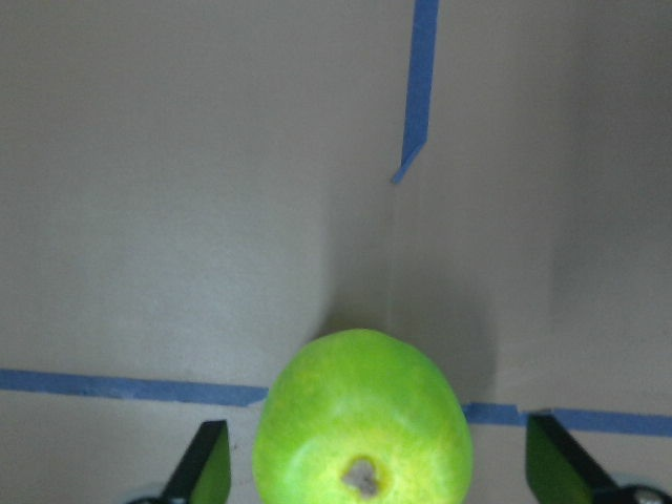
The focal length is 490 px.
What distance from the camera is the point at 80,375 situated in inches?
8.72

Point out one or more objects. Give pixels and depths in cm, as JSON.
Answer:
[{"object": "green apple", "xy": [363, 419], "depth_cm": 15.3}]

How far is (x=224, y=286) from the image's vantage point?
21.5 centimetres

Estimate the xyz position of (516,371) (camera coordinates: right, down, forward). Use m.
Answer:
(0.078, 0.052, 0.213)

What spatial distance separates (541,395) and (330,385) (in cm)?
10.8

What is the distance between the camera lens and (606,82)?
20.1 centimetres

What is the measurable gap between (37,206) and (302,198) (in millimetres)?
118

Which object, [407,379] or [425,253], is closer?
[407,379]

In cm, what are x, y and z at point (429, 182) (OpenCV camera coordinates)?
(3.9, -3.0, 20.7)

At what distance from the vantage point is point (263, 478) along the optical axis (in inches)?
6.37

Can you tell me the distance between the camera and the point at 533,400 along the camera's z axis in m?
0.214

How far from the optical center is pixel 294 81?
206mm

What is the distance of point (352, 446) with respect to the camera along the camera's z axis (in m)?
0.151

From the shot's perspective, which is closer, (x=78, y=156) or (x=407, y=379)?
(x=407, y=379)

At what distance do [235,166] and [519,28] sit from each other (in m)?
0.131

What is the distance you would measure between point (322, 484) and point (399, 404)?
3.4cm

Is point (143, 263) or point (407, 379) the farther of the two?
point (143, 263)

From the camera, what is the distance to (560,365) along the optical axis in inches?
8.34
